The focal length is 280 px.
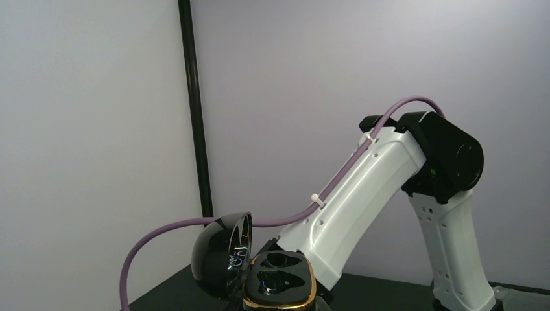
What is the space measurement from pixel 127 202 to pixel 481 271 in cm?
78.1

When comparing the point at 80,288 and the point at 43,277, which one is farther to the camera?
the point at 80,288

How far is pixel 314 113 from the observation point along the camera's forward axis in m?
0.822

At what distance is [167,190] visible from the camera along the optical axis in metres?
0.888

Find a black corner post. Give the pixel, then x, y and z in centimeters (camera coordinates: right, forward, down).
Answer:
[196,116], at (-28.0, 98.1, -14.2)

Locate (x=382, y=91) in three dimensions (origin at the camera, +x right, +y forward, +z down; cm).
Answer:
(27.4, 73.5, -17.3)

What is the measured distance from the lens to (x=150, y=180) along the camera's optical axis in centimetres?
82.5

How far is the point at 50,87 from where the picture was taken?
0.590m

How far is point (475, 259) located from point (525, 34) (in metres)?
0.526

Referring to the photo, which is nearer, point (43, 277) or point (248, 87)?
point (43, 277)

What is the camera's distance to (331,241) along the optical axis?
0.871 ft

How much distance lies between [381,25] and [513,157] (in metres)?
0.439

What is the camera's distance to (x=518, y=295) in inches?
25.08

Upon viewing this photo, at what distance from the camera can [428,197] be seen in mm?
349

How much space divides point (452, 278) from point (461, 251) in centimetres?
4.5

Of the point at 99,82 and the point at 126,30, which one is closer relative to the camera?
the point at 99,82

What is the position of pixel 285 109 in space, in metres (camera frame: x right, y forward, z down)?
(0.025, 0.859, -0.148)

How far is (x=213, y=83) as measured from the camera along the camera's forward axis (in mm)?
958
